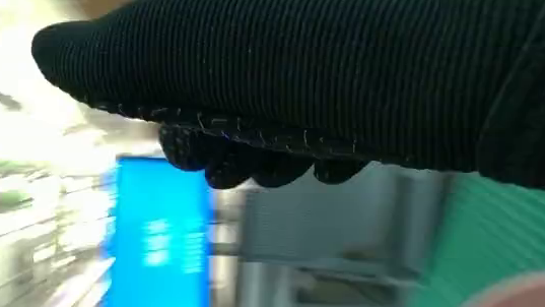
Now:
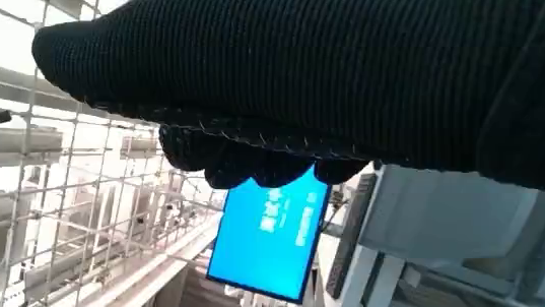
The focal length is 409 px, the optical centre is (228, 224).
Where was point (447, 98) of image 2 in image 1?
on the gripper
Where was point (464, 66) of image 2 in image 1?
on the gripper
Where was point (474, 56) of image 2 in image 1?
on the gripper
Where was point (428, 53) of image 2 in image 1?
on the gripper
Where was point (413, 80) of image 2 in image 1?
on the gripper
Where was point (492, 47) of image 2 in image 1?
on the gripper
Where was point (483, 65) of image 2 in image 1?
on the gripper
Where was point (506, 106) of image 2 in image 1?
on the gripper
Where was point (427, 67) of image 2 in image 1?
on the gripper
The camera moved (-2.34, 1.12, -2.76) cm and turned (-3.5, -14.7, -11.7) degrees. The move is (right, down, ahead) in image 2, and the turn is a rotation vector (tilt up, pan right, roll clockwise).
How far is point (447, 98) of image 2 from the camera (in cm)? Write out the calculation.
In image 1: it moves with the camera, so can't triangulate
Estimated depth ~ 5.3 cm
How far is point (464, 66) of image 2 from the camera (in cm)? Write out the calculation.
In image 1: it moves with the camera, so can't triangulate
Estimated depth ~ 5.1 cm
